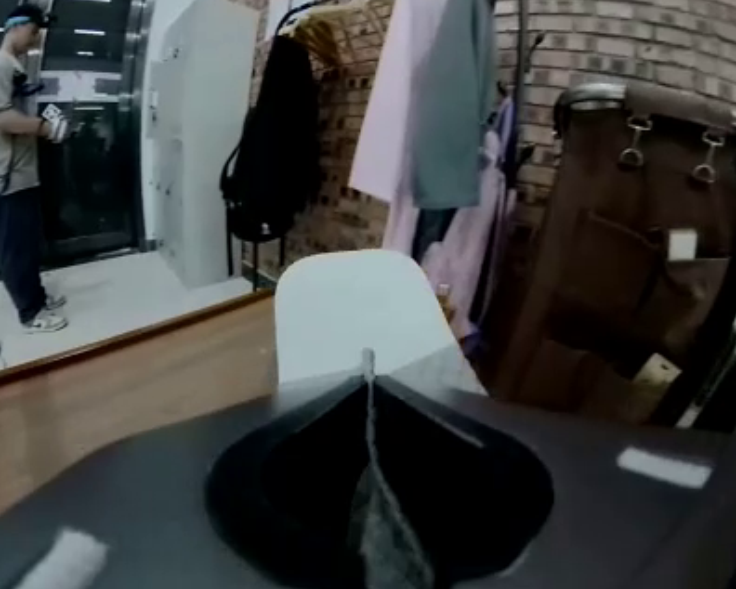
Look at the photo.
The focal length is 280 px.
Give me the depth of the cart seen at [119, 379]. [cm]

27

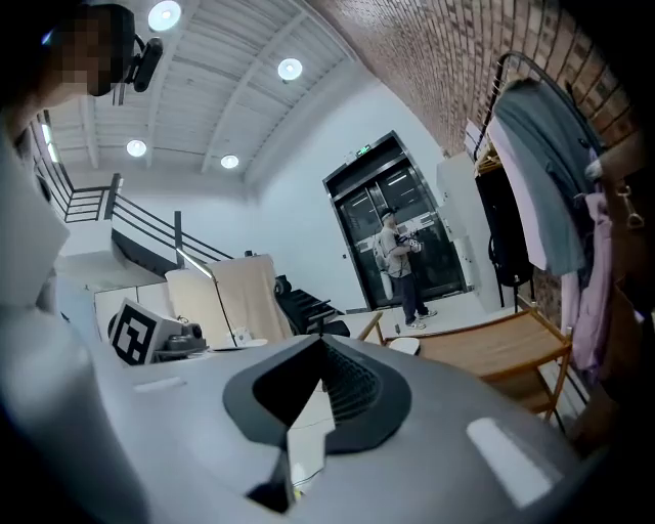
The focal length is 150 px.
Give me the depth of the surface at [300, 143]. [cm]

367

